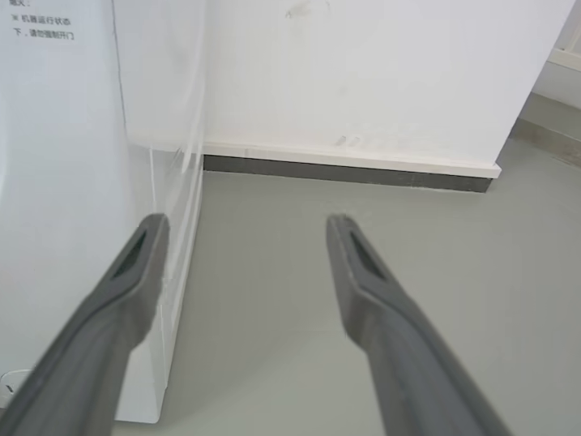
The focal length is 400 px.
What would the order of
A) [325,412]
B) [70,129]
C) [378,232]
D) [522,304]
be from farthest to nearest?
[378,232] > [522,304] > [325,412] > [70,129]

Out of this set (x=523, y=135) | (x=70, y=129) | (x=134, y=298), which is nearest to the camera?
(x=134, y=298)

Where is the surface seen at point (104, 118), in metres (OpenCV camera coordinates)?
(-0.104, -0.056, 0.213)

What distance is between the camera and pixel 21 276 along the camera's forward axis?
0.291 meters

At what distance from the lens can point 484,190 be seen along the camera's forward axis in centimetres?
101.9

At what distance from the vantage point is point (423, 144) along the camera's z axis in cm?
92.8

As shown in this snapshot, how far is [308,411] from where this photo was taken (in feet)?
1.791

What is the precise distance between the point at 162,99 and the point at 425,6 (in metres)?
0.621

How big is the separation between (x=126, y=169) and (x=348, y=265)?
0.616 feet

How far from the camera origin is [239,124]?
2.886 feet

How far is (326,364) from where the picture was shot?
60.4 centimetres

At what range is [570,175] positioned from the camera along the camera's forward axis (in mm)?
1144

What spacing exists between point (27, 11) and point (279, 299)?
57.0cm

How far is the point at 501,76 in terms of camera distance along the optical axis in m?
0.840

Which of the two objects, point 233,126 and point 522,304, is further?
point 233,126

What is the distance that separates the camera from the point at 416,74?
32.47 inches

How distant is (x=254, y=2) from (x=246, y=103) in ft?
0.657

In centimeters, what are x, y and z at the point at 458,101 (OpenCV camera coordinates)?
(34.4, -24.3, 86.6)

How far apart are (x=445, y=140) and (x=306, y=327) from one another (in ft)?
1.772

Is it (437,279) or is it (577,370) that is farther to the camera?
(437,279)

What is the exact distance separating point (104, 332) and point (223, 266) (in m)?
0.658

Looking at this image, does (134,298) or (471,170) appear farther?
(471,170)

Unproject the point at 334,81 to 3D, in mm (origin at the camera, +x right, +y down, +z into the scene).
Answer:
(88, -280, 825)
